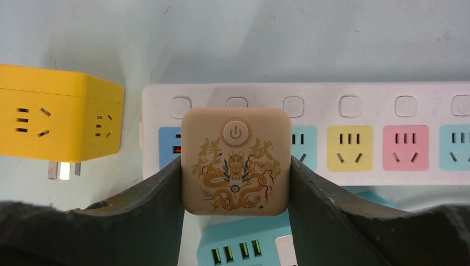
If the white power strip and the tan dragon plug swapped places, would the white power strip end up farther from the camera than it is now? no
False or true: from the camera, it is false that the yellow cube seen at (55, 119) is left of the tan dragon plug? false
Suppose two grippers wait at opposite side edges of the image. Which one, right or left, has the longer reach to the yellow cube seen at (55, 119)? right
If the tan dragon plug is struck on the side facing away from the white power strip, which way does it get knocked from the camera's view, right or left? right
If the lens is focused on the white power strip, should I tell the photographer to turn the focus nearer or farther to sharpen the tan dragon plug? nearer
